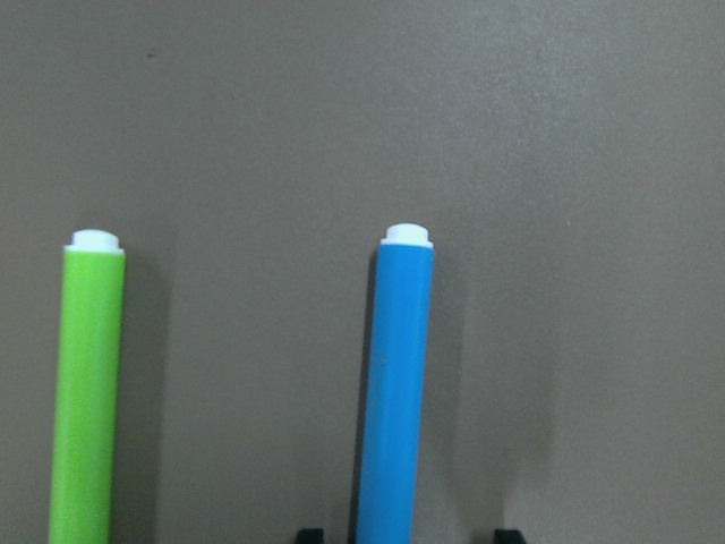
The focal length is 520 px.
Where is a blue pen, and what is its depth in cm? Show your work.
Pixel: (403, 272)
Endpoints: (368, 382), (421, 386)
Apparent span = √((421 - 368)² + (386 - 382)²) = 53 px
True span ≈ 1.5 cm
Distance from the camera = focal length · true span / apparent span = 520 · 1.5 / 53 = 14.7 cm
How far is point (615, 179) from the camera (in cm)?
15.8
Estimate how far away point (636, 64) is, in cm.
15.9
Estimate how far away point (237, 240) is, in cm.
15.5
